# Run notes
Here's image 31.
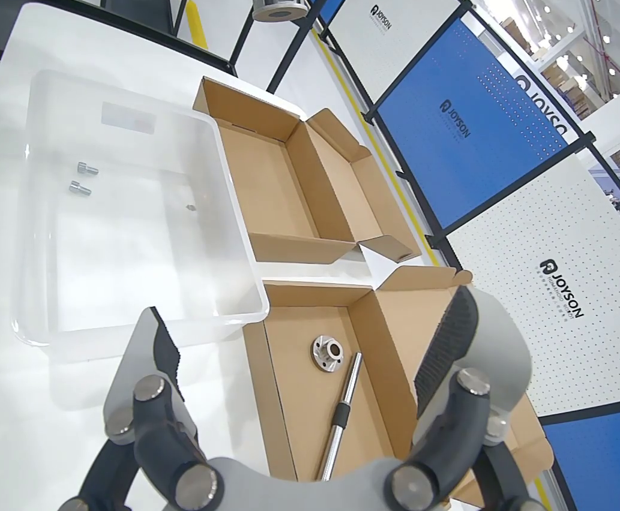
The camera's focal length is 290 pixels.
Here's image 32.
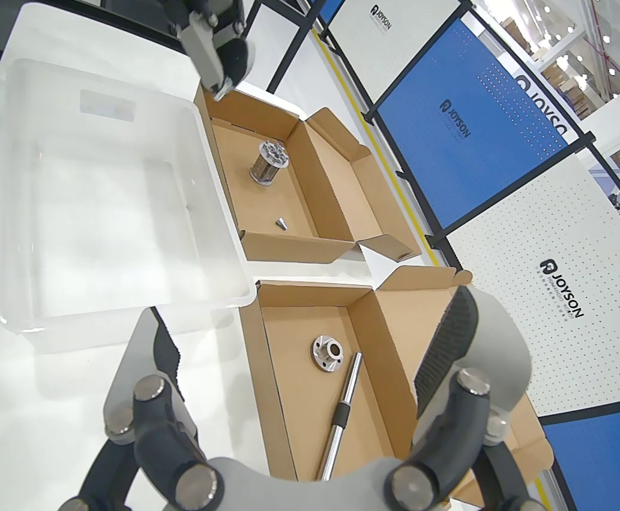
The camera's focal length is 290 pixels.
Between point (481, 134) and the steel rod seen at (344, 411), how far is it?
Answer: approx. 2.35 metres
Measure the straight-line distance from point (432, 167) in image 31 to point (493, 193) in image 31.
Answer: approx. 0.53 metres
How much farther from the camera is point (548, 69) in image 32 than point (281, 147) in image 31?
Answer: 2.80 metres
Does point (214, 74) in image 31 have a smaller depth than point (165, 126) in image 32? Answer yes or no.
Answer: no
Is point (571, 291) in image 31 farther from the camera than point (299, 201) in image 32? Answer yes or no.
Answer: yes
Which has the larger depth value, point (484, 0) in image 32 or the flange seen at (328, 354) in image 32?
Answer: point (484, 0) in image 32
